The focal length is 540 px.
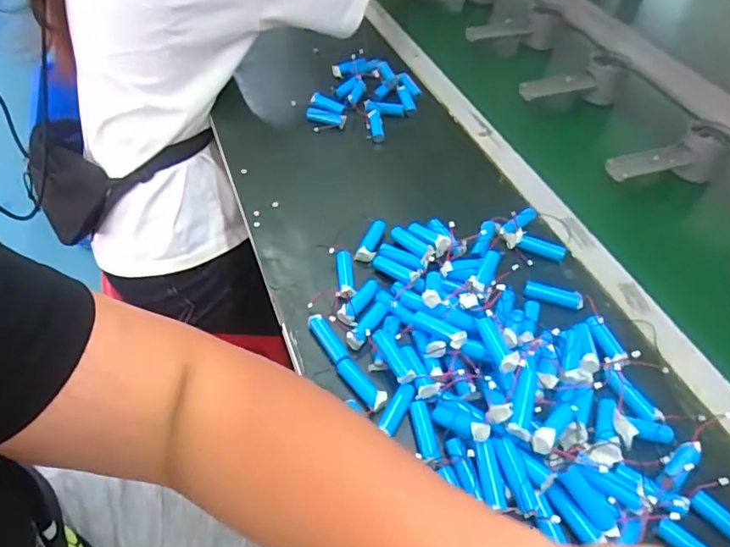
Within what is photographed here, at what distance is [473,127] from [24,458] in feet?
2.010

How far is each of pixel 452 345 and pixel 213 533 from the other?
0.958 feet

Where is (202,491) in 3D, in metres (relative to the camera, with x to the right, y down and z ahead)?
(-0.094, 0.126, 0.309)

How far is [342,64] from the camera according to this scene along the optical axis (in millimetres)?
776

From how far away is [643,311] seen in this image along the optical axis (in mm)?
523

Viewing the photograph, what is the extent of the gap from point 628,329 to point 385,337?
0.746ft

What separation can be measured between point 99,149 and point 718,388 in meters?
0.725

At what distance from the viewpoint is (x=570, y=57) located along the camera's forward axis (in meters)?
0.897

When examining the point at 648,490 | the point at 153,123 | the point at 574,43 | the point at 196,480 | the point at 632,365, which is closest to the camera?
the point at 196,480

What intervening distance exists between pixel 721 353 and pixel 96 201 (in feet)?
2.654

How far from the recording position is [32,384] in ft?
0.840

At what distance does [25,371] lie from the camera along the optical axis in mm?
254

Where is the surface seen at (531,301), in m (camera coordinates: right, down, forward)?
(0.155, 0.027, 0.514)

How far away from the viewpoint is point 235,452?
11.59 inches

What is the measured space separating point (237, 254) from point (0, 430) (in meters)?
0.520

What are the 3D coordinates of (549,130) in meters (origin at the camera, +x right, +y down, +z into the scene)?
(0.272, -0.211, 0.815)

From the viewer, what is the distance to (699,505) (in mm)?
393

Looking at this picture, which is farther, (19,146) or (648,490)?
(19,146)

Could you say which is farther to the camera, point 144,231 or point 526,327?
point 144,231

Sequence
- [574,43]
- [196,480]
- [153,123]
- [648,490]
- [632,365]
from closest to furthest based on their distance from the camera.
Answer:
1. [196,480]
2. [648,490]
3. [632,365]
4. [153,123]
5. [574,43]

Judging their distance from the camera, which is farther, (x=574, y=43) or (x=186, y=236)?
(x=574, y=43)

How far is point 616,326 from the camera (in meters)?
0.508

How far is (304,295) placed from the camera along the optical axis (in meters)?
0.509
